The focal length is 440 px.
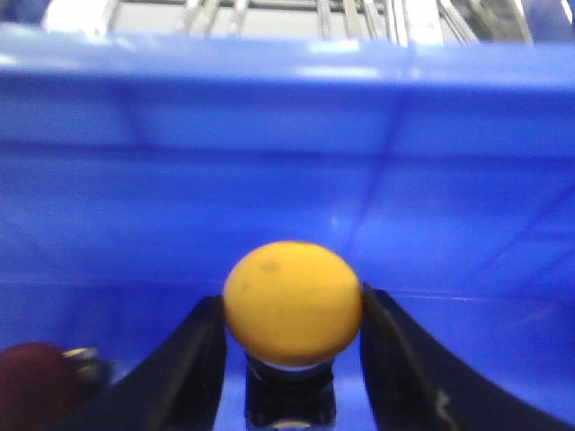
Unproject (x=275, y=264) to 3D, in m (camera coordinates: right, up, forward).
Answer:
(-0.002, -0.015, 0.111)

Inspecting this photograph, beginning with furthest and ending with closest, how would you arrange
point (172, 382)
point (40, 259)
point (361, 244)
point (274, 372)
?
point (40, 259)
point (361, 244)
point (274, 372)
point (172, 382)

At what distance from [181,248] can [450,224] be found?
113 millimetres

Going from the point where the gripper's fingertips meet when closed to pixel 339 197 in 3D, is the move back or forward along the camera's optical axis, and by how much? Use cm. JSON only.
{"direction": "forward", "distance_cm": 4.0}

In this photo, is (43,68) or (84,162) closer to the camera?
(43,68)

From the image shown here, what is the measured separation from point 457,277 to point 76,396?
17.3 cm

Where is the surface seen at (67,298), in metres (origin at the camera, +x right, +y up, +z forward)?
(-0.116, -0.050, 0.238)

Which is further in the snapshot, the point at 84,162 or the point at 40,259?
the point at 40,259

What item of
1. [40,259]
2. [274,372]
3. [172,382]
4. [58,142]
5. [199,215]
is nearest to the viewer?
[172,382]

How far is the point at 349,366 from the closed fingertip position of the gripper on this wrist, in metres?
0.13

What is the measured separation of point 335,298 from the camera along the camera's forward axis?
10.6 cm

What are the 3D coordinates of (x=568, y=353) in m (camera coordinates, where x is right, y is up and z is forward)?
(0.149, -0.078, 0.233)

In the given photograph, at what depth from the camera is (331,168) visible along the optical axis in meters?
0.14

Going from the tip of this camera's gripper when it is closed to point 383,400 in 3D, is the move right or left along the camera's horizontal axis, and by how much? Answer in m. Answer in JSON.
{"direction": "right", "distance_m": 0.018}

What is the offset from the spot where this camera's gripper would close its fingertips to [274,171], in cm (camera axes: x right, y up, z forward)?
(-0.6, 4.3, 2.7)

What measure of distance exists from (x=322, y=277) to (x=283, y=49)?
0.06 meters

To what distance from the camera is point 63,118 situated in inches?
4.84

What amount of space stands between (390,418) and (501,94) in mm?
82

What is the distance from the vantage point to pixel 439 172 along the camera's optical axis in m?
0.14

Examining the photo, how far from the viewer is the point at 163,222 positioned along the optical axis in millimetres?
175

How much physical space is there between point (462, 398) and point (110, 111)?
10.6 cm

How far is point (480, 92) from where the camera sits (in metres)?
0.11

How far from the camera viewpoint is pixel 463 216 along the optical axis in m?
0.17

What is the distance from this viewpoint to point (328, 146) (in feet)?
0.43

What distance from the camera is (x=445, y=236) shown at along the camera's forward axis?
18.2cm

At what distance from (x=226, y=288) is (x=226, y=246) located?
84 mm

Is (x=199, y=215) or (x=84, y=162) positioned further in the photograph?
(x=199, y=215)
